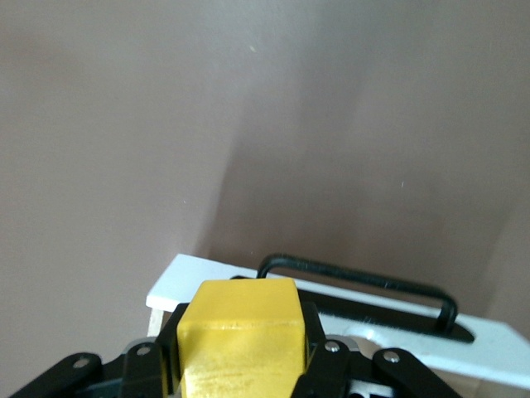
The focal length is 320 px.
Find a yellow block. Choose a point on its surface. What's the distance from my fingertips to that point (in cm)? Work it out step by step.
Where the fingertips would meet: at (245, 317), depth ≈ 16.4 cm
Yellow block: at (242, 327), depth ≈ 12.4 cm
Ahead = object depth − fingertip depth = 12.4 − 16.4 = -4.0 cm
Right of the fingertips ≈ 0.1 cm
Down from the fingertips ≈ -1.0 cm
Straight-line distance = √(ahead² + right² + down²) = √((-4.0)² + 0.1² + (-1.0)²) = 4.1 cm
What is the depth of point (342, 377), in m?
0.095
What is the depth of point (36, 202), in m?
0.407
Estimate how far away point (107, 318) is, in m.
0.444
